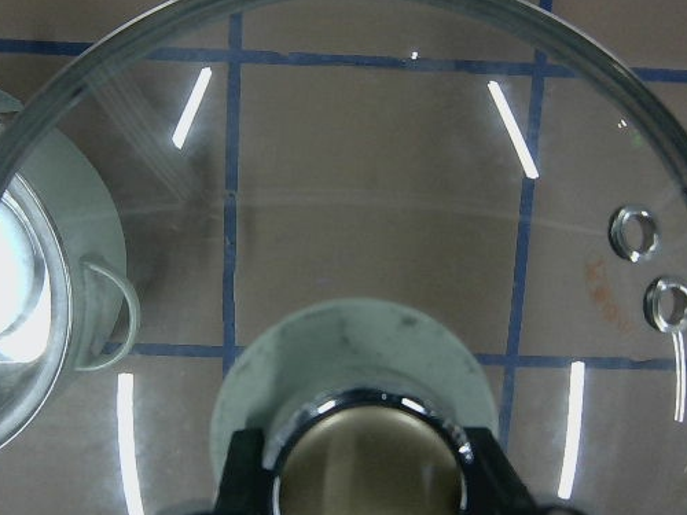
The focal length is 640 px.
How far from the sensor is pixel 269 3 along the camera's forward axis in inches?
6.83

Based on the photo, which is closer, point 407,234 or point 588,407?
point 407,234

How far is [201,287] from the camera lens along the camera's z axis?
1.690 ft

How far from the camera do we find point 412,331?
15.0 cm

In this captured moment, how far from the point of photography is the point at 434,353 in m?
0.15

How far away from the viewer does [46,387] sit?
1.291 ft

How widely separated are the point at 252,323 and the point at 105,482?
0.19 m

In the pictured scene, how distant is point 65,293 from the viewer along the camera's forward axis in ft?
1.25

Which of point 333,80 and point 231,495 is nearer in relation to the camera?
point 231,495

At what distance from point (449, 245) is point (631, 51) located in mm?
204

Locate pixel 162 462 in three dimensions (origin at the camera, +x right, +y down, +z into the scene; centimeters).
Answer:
(-15.4, 17.5, 54.5)

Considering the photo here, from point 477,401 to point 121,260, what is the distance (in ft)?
1.21

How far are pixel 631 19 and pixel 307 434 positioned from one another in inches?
19.07

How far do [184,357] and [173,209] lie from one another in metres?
0.12

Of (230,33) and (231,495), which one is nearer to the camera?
(231,495)

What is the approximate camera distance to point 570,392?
0.56 metres

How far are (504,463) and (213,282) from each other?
1.320 feet

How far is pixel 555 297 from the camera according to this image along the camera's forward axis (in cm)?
53.8

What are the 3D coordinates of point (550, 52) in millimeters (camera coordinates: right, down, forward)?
(59, -58, 183)

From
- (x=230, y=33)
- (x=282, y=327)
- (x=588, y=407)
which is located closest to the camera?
(x=282, y=327)

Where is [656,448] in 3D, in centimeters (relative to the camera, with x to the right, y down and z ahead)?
(27.0, 16.5, 57.1)

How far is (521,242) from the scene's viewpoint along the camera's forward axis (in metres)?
0.53

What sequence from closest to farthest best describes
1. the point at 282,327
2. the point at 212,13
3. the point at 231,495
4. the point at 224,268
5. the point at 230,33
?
the point at 231,495
the point at 282,327
the point at 212,13
the point at 230,33
the point at 224,268
